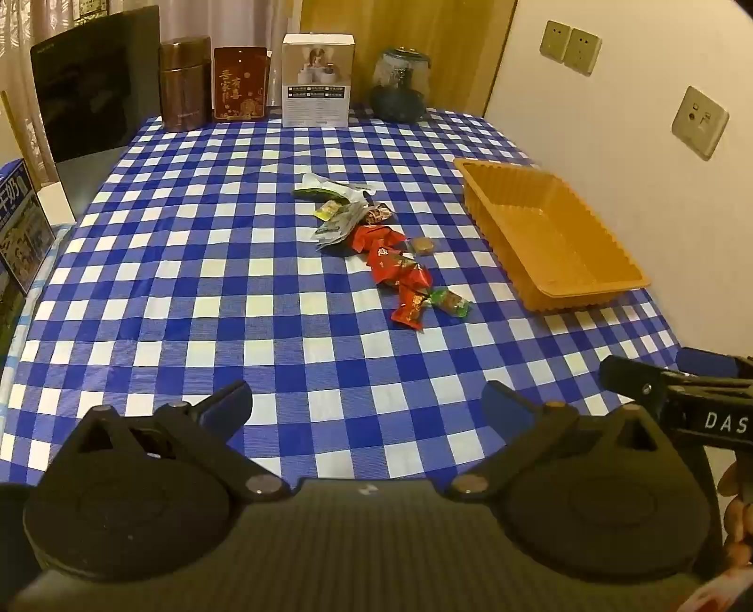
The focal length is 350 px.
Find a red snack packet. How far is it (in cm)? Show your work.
Pixel: (409, 311)
Edge pixels: (406, 324), (415, 292)
Size in the image = √((415 − 406)² + (324 − 292)²) = 33 px
True size ≈ 3.4 cm
Distance = focal length × true size ÷ size in the image = 350 × 3.4 ÷ 33 = 36.1 cm
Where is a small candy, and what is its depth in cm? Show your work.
Pixel: (445, 300)
Edge pixels: (431, 292), (467, 312)
Size in the image = √((467 − 431)² + (312 − 292)²) = 41 px
True size ≈ 4.4 cm
Distance = focal length × true size ÷ size in the image = 350 × 4.4 ÷ 41 = 37.6 cm
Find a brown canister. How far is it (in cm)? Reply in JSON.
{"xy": [184, 58], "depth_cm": 48.8}
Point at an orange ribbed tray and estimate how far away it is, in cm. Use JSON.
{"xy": [558, 255], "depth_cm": 46.7}
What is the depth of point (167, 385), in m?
0.266
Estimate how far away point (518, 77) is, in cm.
67.4
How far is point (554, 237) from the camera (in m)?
0.496
